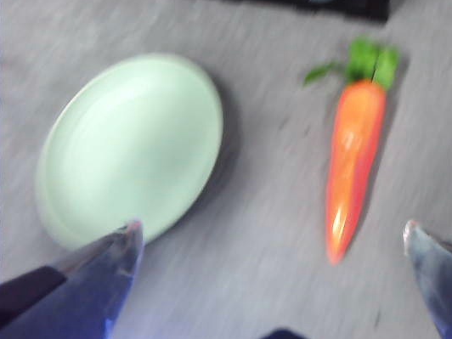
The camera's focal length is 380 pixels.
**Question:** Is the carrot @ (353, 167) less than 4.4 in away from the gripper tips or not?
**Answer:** no

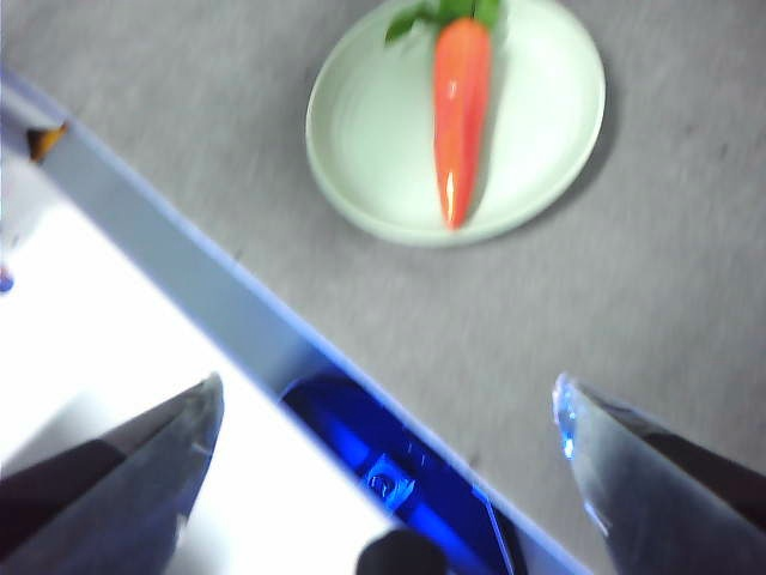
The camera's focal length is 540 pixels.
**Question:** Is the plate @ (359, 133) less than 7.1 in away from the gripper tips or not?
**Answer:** no

